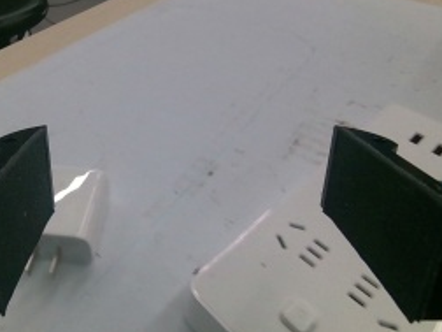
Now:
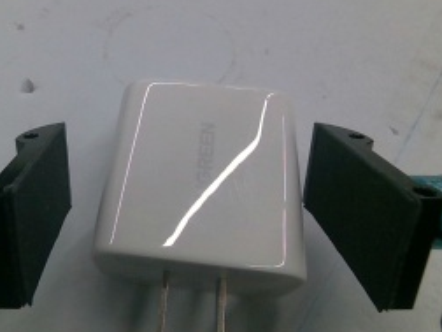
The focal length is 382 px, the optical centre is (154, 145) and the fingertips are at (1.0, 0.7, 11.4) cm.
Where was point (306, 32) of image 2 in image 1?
[145, 143]
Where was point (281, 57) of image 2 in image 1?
[128, 156]
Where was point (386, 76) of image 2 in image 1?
[180, 165]
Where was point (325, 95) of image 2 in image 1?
[145, 175]
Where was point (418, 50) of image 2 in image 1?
[202, 152]
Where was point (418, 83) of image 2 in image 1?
[196, 169]
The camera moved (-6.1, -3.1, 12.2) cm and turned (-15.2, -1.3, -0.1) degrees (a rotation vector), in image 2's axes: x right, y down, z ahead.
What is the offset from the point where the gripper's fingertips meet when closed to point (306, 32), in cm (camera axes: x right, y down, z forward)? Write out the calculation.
Same point in image 1: (145, 143)
Lens distortion: small
Without the rotation = (145, 143) rotated by (15.2, 1.3, 0.1) degrees = (154, 39)
Disparity in x = 154 - 306 = -152 px
Pixels from centre = 154 - 154 = 0 px
Depth = (focal length × move right - pixels from centre × move ahead) / disparity = (382 × (-6.1) - 0 × 12.2) / (-152) = (-2330.2 - 0) / (-152) = -2330.2 / (-152) = 15.3 cm
Right of the camera = (x - centre x) × depth / focal length = (306 - 154) × 15.3 / 382 = 6.1 cm
Down from the camera = (y - centre y) × depth / focal length = (32 - 145) × 15.3 / 382 = -4.5 cm
From the fingertips = (right, down, depth) - fingertips = (6.1, -4.5, 15.3) - (1.0, 0.7, 11.4) = (5.1, -5.2, 3.9) cm
Is that point where the fingertips would close? no
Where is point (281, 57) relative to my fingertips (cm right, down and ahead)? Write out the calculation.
Same point in image 1: (128, 156)
Lens distortion: small
Without the rotation = (128, 156) rotated by (15.2, 1.3, 0.1) degrees = (136, 53)
Disparity in x = 136 - 281 = -145 px
Pixels from centre = 136 - 154 = -18 px
Depth = (focal length × move right - pixels from centre × move ahead) / disparity = (382 × (-6.1) - (-18) × 12.2) / (-145) = (-2330.2 - (-219.6)) / (-145) = -2110.6 / (-145) = 14.6 cm
Right of the camera = (x - centre x) × depth / focal length = (281 - 154) × 14.6 / 382 = 4.9 cm
Down from the camera = (y - centre y) × depth / focal length = (57 - 145) × 14.6 / 382 = -3.4 cm
From the fingertips = (right, down, depth) - fingertips = (4.9, -3.4, 14.6) - (1.0, 0.7, 11.4) = (3.9, -4.1, 3.2) cm
Is that point where the fingertips would close? no
